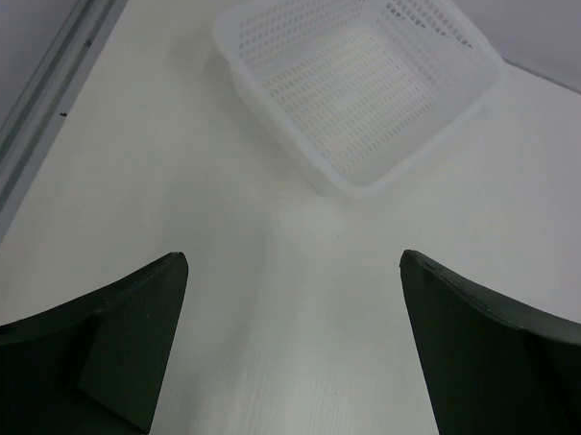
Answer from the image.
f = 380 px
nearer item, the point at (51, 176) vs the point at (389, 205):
the point at (51, 176)
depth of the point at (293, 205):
18.6 inches
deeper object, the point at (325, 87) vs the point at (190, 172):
the point at (325, 87)
